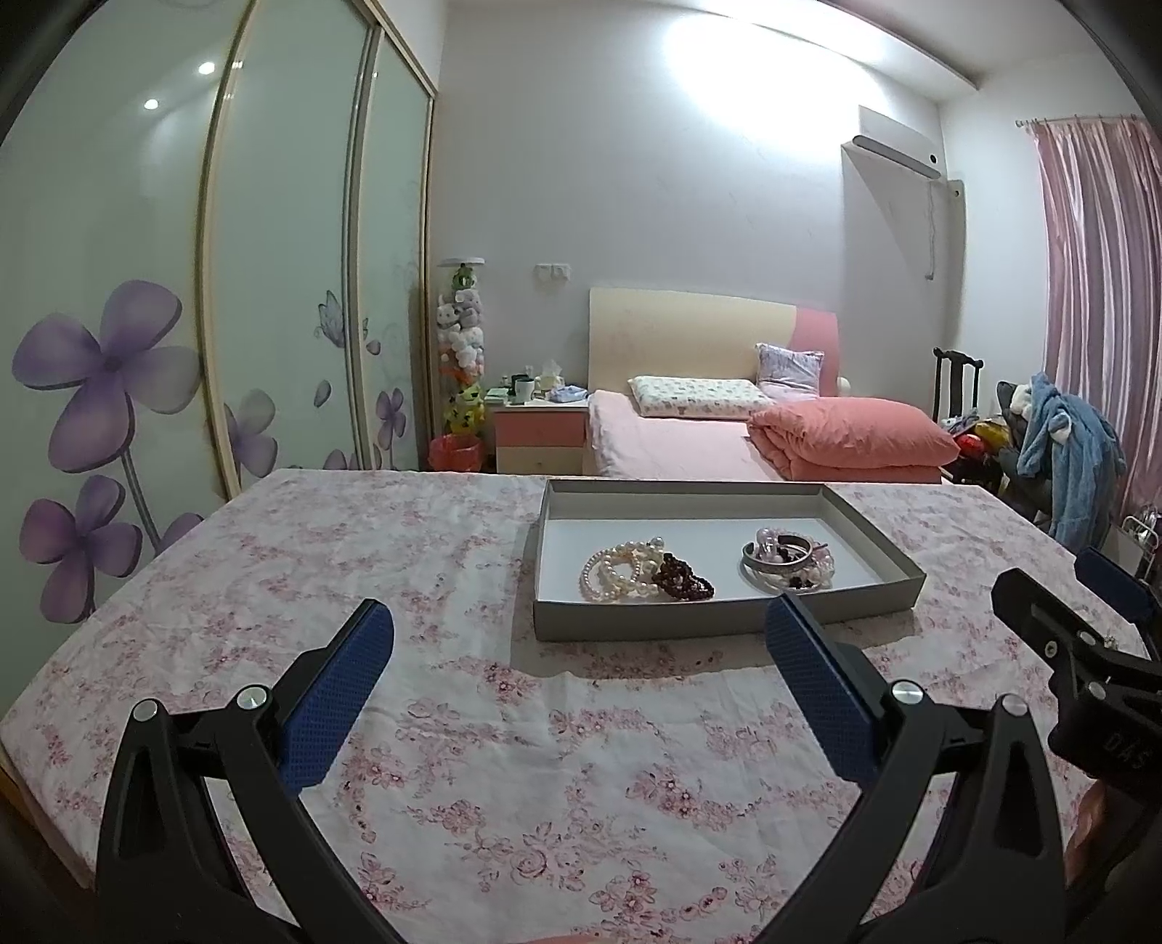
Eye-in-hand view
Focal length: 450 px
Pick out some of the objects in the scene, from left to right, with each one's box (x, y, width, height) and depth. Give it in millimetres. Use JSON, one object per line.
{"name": "red trash bin", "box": [428, 434, 56, 39], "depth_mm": 2085}
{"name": "pink nightstand", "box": [487, 400, 101, 76], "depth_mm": 2170}
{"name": "gray shallow tray", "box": [534, 479, 392, 162], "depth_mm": 455}
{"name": "pearl bracelet", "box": [580, 537, 84, 66], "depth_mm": 360}
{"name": "bed", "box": [584, 288, 266, 193], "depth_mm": 2279}
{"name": "white patterned pillow", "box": [630, 375, 140, 45], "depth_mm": 2010}
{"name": "pink folded quilt", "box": [749, 398, 210, 85], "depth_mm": 1240}
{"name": "white patterned pillow", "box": [755, 343, 70, 55], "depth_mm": 2233}

